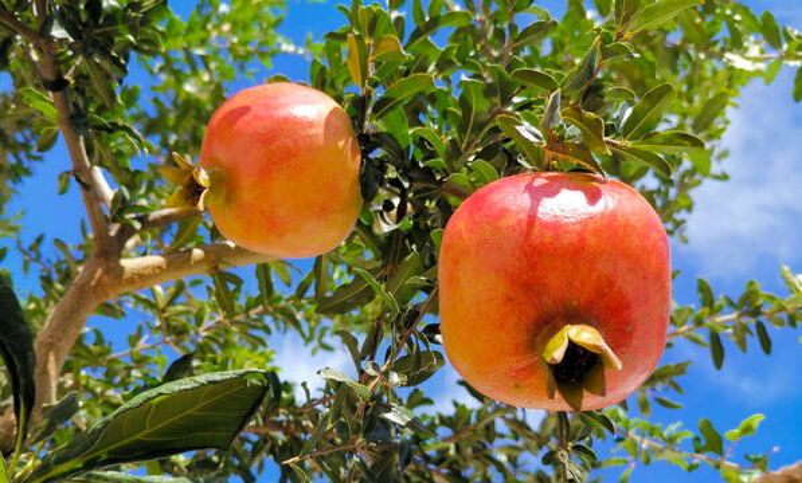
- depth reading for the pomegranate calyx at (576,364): 411 millimeters.
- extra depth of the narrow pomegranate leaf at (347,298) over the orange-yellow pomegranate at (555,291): 176 millimeters.
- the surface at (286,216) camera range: 497 millimeters.
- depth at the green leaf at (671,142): 460 millimeters.
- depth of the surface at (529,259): 406 millimeters.
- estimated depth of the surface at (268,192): 493 millimeters.
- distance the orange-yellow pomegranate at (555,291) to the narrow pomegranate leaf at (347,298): 197 millimeters.
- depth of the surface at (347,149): 513 millimeters.
